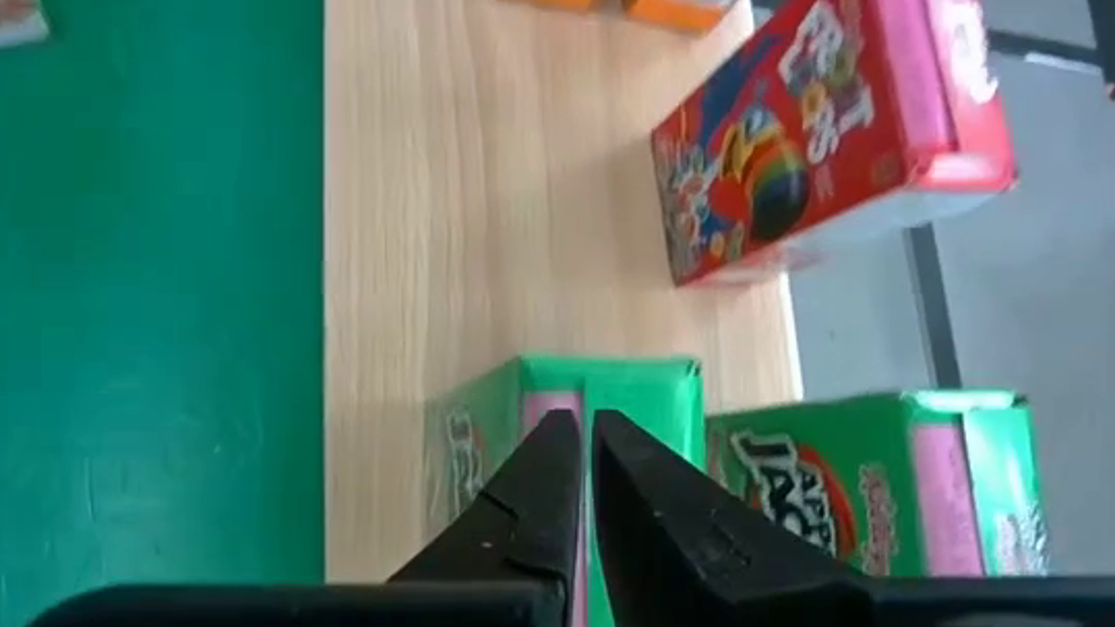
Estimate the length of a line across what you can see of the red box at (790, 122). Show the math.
True size ≈ 12.4 cm
Edges: (656, 167), (986, 57)
Size in pixels = sqrt((986 - 656)^2 + (167 - 57)^2) = 348 px
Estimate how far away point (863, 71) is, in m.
0.186
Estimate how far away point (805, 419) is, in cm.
19.4
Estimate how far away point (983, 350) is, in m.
1.505
